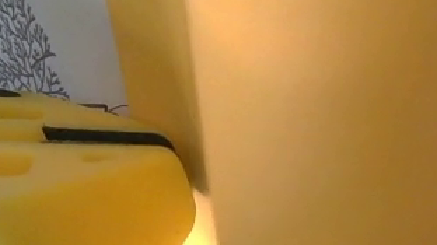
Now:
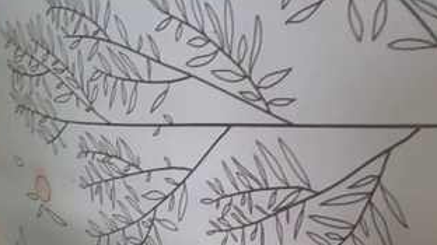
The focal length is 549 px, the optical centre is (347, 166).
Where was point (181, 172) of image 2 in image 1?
out of view
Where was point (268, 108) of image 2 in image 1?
out of view
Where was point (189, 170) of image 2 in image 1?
out of view
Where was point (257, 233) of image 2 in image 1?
out of view
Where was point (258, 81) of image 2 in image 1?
out of view
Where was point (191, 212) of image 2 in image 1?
out of view
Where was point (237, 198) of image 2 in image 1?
out of view
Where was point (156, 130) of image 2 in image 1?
out of view
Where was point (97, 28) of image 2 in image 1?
out of view
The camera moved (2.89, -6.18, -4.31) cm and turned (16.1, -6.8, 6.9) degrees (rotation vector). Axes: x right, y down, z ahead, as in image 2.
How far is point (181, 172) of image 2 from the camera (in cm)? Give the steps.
Same point in image 1: out of view, so can't triangulate
Depth by eye ~ 11.5 cm
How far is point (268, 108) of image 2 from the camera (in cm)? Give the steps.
Same point in image 1: out of view, so can't triangulate
Depth by eye ~ 9.6 cm
